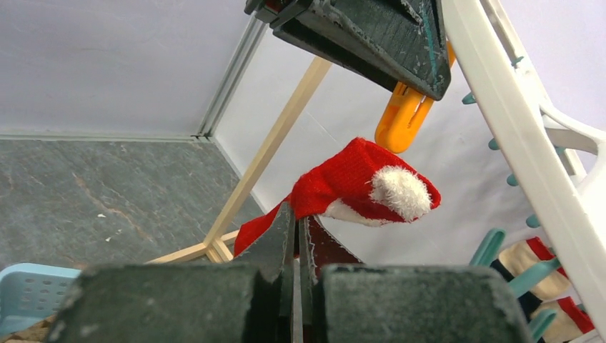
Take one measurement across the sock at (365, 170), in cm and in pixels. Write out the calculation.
Physical size ≈ 3.3 cm
Endpoints: (360, 222), (368, 141)
Size in pixels = √((368 - 360)² + (222 - 141)²) = 81 px
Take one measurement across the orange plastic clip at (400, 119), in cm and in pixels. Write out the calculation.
Physical size ≈ 1.9 cm
Endpoints: (385, 111), (418, 128)
Size in pixels = √((418 - 385)² + (128 - 111)²) = 37 px
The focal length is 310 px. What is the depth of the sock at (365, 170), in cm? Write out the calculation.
Distance = focal length × physical size / size in pixels = 310 × 3.3 / 81 = 12.6 cm
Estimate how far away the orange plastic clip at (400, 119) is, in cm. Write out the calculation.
Distance = focal length × physical size / size in pixels = 310 × 1.9 / 37 = 15.9 cm
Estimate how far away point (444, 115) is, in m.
0.497
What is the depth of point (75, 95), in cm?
59.6
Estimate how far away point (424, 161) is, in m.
0.521
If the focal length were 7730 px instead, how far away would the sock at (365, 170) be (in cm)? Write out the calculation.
Distance = focal length × physical size / size in pixels = 7730 × 3.3 / 81 = 314.9 cm
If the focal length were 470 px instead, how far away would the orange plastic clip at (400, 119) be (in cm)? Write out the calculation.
Distance = focal length × physical size / size in pixels = 470 × 1.9 / 37 = 24.1 cm
